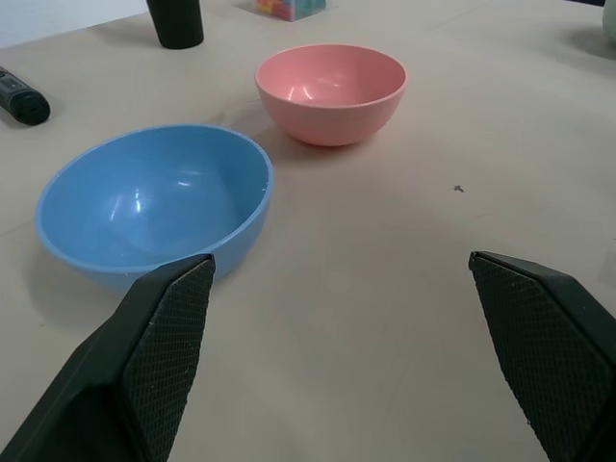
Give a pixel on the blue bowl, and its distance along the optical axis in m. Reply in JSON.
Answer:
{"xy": [153, 203], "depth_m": 0.279}

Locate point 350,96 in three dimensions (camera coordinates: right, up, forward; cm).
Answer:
(4.0, 13.7, 38.2)

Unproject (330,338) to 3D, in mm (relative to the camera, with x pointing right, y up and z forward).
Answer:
(11, -58, 211)

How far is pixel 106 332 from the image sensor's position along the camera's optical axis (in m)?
0.064

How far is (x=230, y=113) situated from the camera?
396 mm

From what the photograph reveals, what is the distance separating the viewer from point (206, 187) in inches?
11.31

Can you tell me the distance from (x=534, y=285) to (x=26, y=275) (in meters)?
0.293

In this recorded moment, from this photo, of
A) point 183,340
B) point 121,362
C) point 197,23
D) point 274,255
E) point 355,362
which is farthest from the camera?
point 197,23

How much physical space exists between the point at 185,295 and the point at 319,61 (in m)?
0.353

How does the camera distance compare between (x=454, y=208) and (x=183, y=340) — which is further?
(x=454, y=208)

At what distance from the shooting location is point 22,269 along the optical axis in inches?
10.03

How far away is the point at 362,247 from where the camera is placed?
0.848 feet

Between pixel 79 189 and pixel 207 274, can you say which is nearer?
pixel 207 274

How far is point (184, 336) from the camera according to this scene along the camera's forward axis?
79 millimetres

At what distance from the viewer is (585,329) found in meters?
0.063

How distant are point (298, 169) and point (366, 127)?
66mm

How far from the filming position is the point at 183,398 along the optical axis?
77 mm

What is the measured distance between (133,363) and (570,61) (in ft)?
1.953
